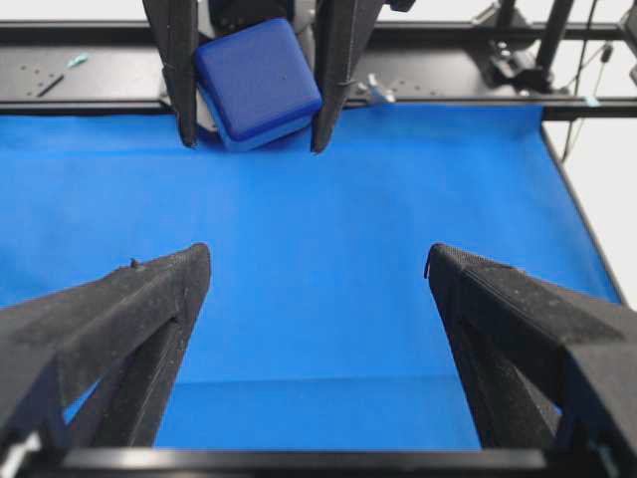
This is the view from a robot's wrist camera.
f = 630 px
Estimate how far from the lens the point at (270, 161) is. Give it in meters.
0.639 m
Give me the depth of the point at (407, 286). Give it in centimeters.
54.3 cm
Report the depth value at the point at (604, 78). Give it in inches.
30.4 in
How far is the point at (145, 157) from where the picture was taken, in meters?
0.636 m
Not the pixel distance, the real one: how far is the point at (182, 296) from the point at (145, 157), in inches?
20.3 in
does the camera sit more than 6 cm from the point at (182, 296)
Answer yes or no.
yes
